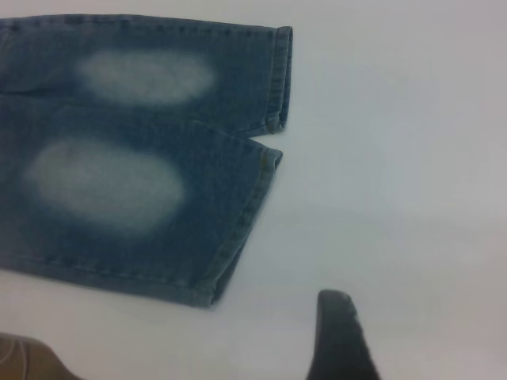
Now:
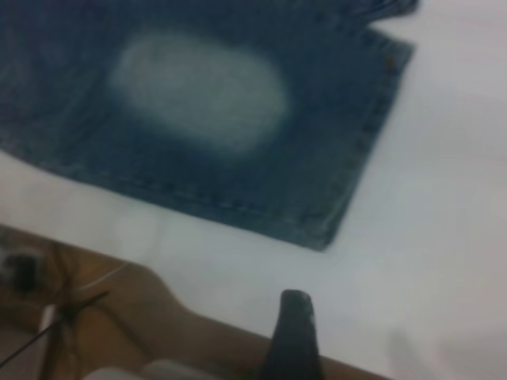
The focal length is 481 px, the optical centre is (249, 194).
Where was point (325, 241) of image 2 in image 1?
[213, 298]
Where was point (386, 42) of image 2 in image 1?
[261, 149]
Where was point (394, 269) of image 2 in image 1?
[273, 319]
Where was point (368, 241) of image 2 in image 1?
[250, 297]
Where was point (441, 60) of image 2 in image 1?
[302, 162]
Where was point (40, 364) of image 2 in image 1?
out of view
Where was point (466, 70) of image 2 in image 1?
[319, 168]
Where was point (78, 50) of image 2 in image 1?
out of view
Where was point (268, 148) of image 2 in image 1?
[165, 226]
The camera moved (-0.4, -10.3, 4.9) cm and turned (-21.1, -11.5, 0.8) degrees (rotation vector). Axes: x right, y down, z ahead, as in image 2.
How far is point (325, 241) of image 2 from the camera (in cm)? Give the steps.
Match in image 1: (213, 298)
Lens distortion: small
Corrected for the turn = (213, 298) rotated by (21.1, 11.5, -0.8) degrees = (311, 118)
Disparity in y = 118 - 241 = -123 px
Pixels from centre = 118 - 194 = -76 px
Depth = (focal length * move down - pixels from centre * move ahead) / disparity = (481 * (-10.3) - (-76) * 4.9) / (-123) = (-4954.3 - (-372.4)) / (-123) = -4581.9 / (-123) = 37.3 cm
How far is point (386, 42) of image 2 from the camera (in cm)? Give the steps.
Match in image 1: (261, 149)
Lens distortion: small
Corrected for the turn = (261, 149) rotated by (21.1, 11.5, -0.8) degrees = (366, -51)
Disparity in y = -51 - 42 = -93 px
Pixels from centre = -51 - 194 = -245 px
Depth = (focal length * move down - pixels from centre * move ahead) / disparity = (481 * (-10.3) - (-245) * 4.9) / (-93) = (-4954.3 - (-1200.5)) / (-93) = -3753.8 / (-93) = 40.4 cm
